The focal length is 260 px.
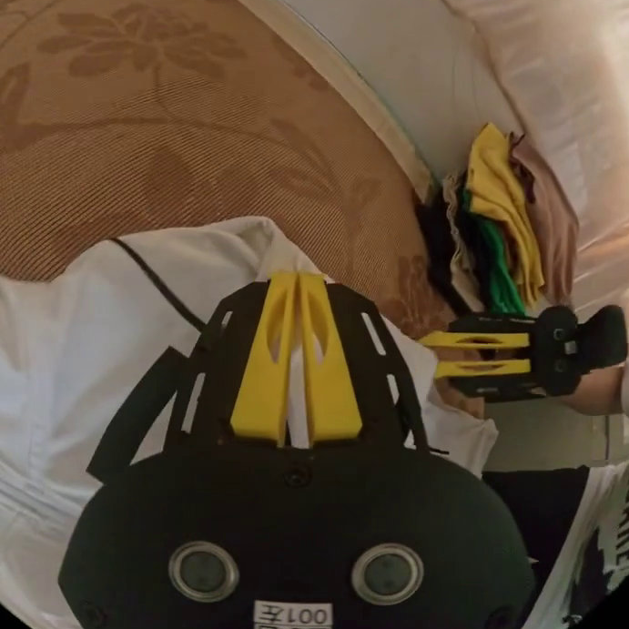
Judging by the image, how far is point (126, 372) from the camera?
0.113 m

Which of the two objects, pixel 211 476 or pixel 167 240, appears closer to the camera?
pixel 211 476

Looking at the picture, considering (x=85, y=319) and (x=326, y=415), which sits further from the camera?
(x=85, y=319)

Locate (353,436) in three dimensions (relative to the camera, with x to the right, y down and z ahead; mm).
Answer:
(11, 33, 67)

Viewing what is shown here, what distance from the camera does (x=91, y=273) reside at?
4.24 inches

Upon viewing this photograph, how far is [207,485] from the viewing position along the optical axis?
0.048 meters

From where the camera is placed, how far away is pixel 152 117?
136mm

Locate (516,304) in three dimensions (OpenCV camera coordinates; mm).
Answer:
(421, -7, 444)

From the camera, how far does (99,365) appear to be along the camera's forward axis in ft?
0.342

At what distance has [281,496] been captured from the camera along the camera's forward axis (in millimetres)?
48

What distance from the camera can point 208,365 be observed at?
7.8cm

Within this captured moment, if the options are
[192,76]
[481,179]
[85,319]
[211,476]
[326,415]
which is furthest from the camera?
[481,179]

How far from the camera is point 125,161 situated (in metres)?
0.126

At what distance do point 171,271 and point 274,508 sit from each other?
134 mm

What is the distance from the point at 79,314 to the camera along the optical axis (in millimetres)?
101

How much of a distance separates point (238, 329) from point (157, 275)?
0.262 ft

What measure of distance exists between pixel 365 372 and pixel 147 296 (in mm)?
121

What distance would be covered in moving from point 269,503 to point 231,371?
42 millimetres

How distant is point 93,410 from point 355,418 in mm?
126

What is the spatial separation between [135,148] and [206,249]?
0.314 feet

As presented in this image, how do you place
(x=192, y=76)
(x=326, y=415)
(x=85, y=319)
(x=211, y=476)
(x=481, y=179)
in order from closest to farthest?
(x=211, y=476)
(x=326, y=415)
(x=85, y=319)
(x=192, y=76)
(x=481, y=179)

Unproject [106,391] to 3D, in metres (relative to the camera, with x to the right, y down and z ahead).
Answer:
(-0.104, 0.043, 0.104)

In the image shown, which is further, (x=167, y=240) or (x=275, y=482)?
(x=167, y=240)
